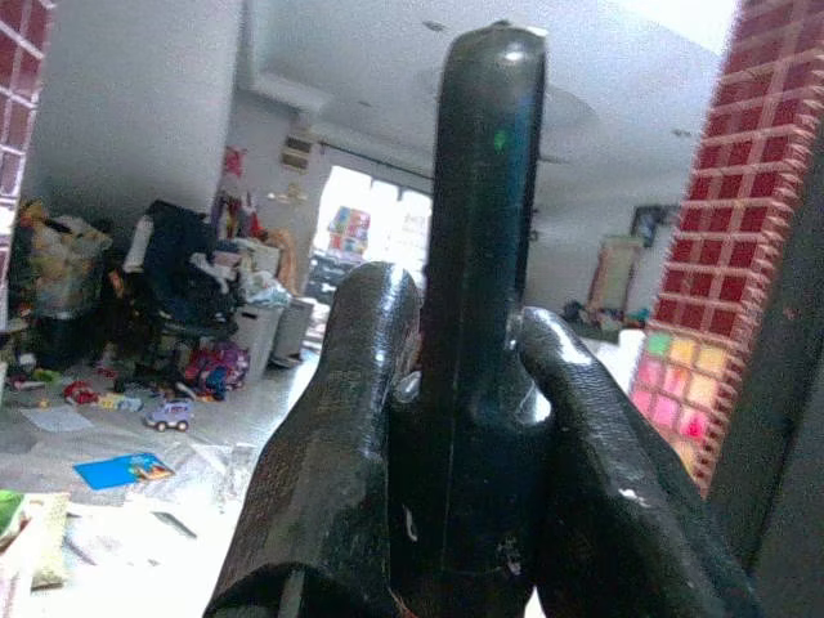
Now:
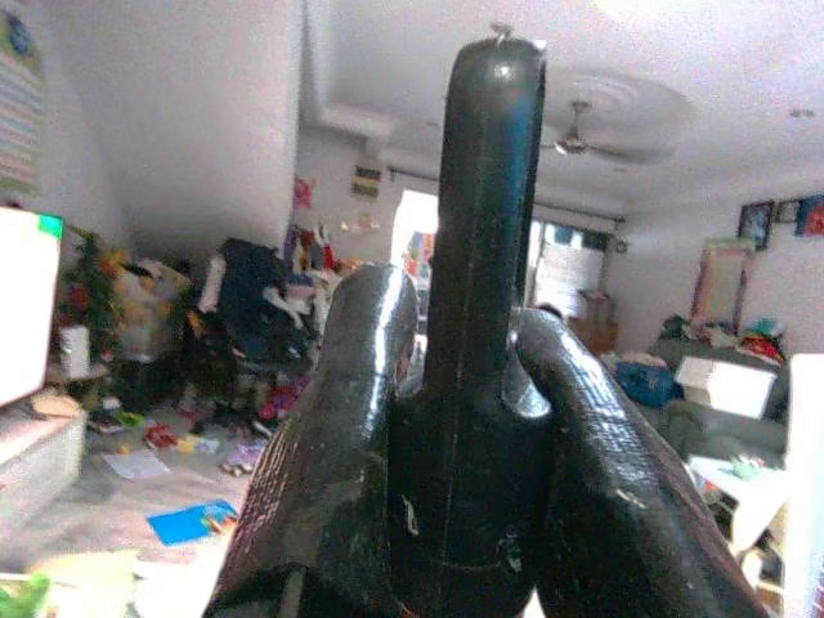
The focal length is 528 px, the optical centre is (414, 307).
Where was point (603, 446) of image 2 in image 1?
on the gripper
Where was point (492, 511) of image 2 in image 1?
on the gripper
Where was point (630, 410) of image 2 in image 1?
on the gripper
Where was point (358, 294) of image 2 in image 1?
on the gripper
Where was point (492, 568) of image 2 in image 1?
on the gripper
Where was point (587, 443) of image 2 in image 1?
on the gripper
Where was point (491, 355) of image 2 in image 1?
on the gripper
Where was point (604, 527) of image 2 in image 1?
on the gripper
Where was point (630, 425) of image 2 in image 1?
on the gripper
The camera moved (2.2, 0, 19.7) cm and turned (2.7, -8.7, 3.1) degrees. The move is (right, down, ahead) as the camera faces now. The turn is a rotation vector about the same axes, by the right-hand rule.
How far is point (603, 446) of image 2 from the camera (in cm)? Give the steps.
Same point in image 1: it moves with the camera, so can't triangulate
Depth ≈ 6.0 cm
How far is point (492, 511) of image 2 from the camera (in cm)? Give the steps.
Same point in image 1: it moves with the camera, so can't triangulate
Depth ≈ 6.6 cm
